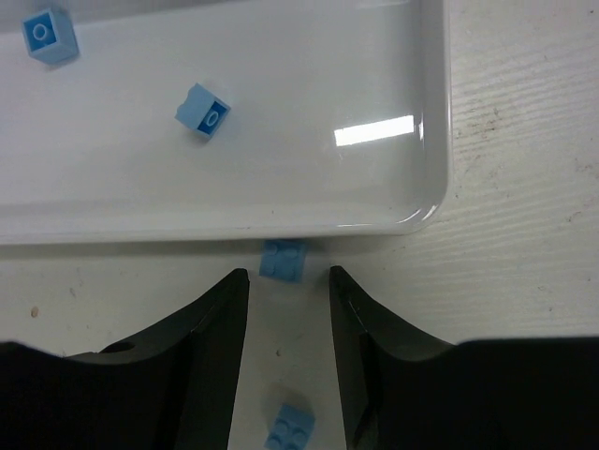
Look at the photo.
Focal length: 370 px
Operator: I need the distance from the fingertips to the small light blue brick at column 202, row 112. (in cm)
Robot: 7.1
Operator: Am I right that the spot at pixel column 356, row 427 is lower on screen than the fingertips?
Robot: yes
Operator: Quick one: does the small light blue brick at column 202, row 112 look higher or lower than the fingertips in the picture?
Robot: higher
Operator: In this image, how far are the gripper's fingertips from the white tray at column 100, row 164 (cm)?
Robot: 10.0
